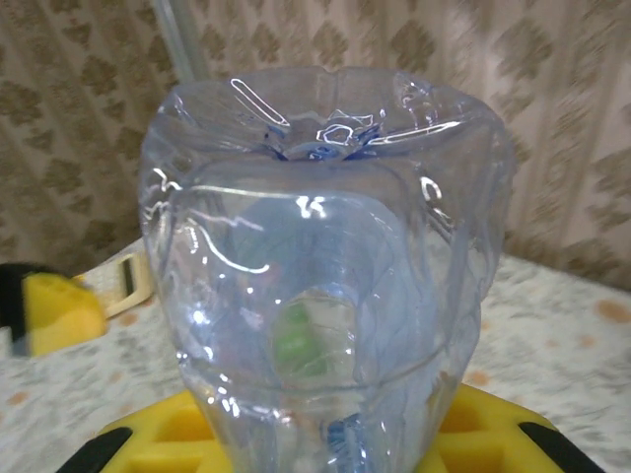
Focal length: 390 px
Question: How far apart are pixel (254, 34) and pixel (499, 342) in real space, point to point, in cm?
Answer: 63.7cm

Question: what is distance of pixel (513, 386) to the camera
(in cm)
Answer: 43.9cm

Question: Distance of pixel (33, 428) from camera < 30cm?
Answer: no

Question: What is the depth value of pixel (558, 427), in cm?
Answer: 39.9cm

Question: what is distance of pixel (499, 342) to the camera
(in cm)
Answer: 48.5cm

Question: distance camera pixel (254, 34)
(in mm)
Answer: 687mm

